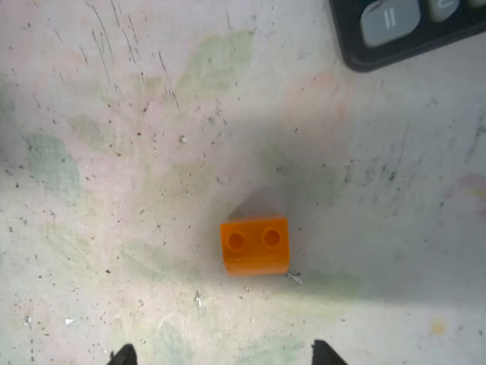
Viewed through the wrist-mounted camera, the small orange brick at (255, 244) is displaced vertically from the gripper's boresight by 26mm up.
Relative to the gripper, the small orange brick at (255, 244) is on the right.
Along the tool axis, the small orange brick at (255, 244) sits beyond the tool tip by 33mm.
